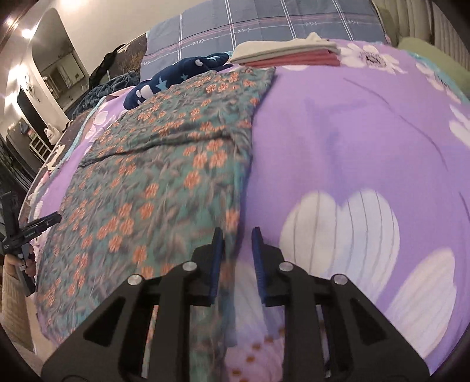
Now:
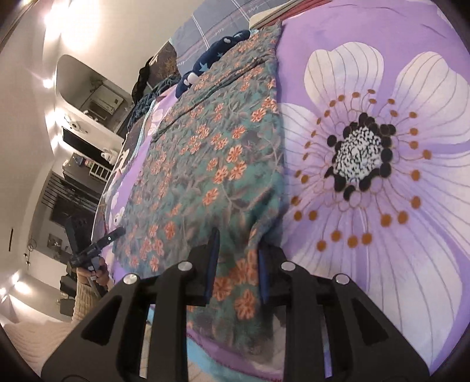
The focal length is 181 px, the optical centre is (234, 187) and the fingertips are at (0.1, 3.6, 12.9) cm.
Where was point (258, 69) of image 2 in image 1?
[219, 152]
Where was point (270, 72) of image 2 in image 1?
[235, 178]
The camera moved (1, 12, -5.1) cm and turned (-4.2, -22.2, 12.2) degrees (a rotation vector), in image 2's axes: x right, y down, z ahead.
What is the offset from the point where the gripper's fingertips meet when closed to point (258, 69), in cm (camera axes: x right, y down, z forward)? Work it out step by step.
In image 1: (219, 152)
Lens distortion: too large to triangulate
Estimated depth ≈ 21.8 cm
Right of the camera ≈ 3.4 cm
Down from the camera ≈ -16.9 cm
Offset = (right, down, depth) - fingertips = (3.4, -16.9, 21.8) - (0.1, 3.6, 12.9) = (3.3, -20.5, 8.9) cm
Between the fingers? no
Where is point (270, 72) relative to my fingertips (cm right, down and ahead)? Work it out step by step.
In image 1: (235, 178)
Lens distortion: too large to triangulate
Estimated depth ≈ 18.3 cm
Right of the camera ≈ 4.2 cm
Down from the camera ≈ -13.8 cm
Offset = (right, down, depth) - fingertips = (4.2, -13.8, 18.3) - (0.1, 3.6, 12.9) = (4.1, -17.4, 5.4) cm
Between the fingers? no
